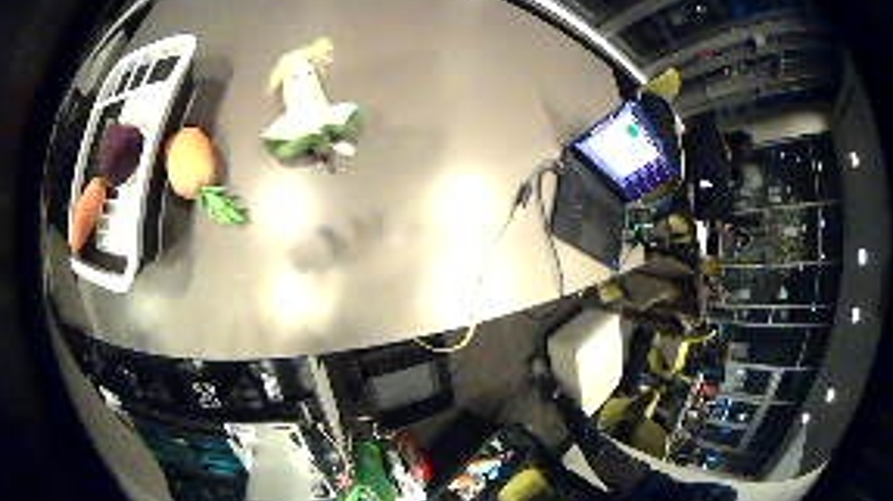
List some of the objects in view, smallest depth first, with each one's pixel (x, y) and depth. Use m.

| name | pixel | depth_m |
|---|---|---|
| green and white toy vegetable | [309, 126] | 0.275 |
| green leaf | [284, 150] | 0.276 |
| black laptop | [633, 150] | 0.545 |
| white box | [583, 353] | 1.138 |
| yellow chair | [611, 290] | 1.594 |

